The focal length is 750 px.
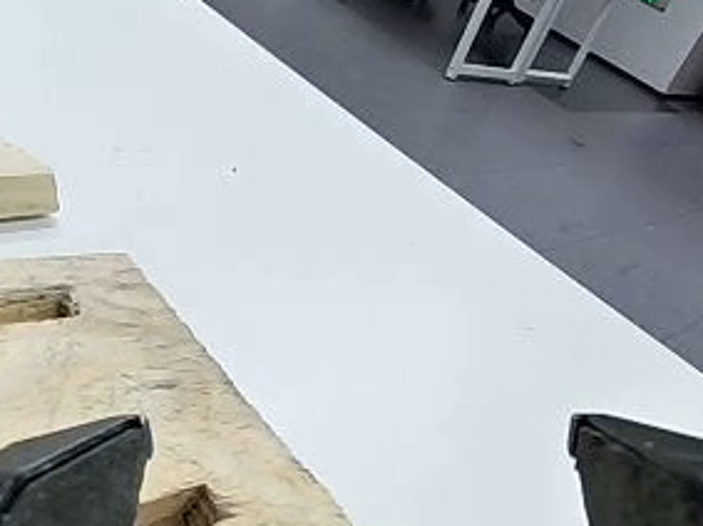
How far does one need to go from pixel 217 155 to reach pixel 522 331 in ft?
0.637

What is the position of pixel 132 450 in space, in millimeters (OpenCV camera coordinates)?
(-28, 24, 94)

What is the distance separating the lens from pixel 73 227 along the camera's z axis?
328 millimetres

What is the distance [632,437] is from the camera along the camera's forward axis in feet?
0.278

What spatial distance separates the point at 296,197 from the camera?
42.6cm

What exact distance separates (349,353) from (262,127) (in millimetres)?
214

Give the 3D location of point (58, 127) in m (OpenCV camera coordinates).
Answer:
(-0.146, -0.065, 0.397)

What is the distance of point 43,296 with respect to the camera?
0.803 ft

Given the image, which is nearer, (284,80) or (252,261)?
(252,261)

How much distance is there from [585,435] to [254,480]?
0.129 meters

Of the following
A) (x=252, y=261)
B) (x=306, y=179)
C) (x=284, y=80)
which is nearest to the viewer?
(x=252, y=261)

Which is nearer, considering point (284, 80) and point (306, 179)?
point (306, 179)

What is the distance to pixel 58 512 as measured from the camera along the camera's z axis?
74 millimetres

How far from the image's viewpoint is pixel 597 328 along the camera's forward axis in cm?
42.0

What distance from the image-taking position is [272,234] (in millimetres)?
381

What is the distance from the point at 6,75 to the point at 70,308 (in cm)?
23.1

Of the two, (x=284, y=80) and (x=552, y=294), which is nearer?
(x=552, y=294)

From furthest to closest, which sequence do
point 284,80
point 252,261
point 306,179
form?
point 284,80 > point 306,179 > point 252,261

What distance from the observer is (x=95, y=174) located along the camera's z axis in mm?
371

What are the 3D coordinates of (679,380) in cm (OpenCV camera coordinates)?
(17.8, 6.4, 40.1)

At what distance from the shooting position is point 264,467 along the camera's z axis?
8.23 inches

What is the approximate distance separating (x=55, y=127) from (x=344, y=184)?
158mm

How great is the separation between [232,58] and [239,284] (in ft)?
0.937
